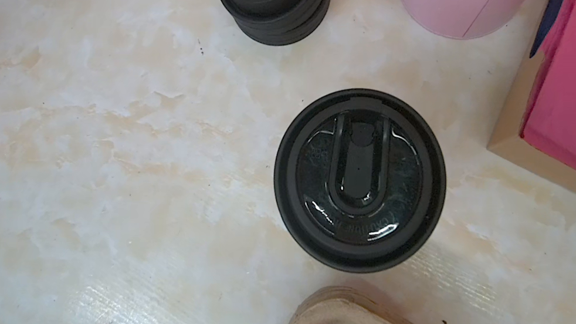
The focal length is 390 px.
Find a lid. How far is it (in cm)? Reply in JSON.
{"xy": [360, 161], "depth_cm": 19.5}
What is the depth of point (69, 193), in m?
0.335
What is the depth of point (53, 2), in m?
0.370
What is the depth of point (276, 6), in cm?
29.5
